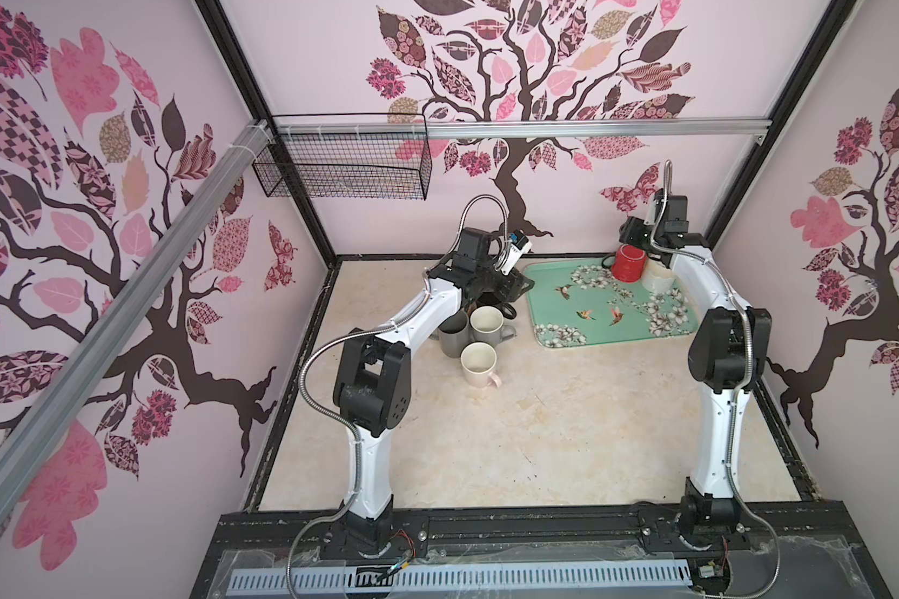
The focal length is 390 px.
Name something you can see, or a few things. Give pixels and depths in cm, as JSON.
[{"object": "black wire basket", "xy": [397, 148], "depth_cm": 95.4}]
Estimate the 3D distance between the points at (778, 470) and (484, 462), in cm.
62.8
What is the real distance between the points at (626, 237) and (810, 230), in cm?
38.7
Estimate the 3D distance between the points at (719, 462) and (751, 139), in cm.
81.3
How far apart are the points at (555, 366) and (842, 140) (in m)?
0.756
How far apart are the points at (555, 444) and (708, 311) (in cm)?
45.4
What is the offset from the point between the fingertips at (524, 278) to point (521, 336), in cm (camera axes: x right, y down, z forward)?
-0.3, 15.1, 11.7
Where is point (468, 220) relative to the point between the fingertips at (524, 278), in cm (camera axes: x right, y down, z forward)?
-11.7, -10.3, -18.4
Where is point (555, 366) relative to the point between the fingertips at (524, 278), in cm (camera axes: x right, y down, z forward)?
8.2, 22.0, 6.4
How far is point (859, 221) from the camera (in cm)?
73.9
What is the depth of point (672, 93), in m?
0.908
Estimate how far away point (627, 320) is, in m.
1.084
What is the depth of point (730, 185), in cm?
109.7
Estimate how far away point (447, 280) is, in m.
0.683
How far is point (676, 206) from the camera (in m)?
0.797
